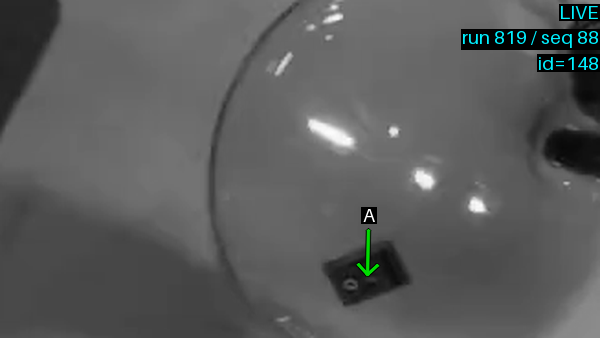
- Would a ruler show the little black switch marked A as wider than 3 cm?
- No
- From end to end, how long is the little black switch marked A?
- 2.0 cm
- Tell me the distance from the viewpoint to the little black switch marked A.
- 19.4 cm
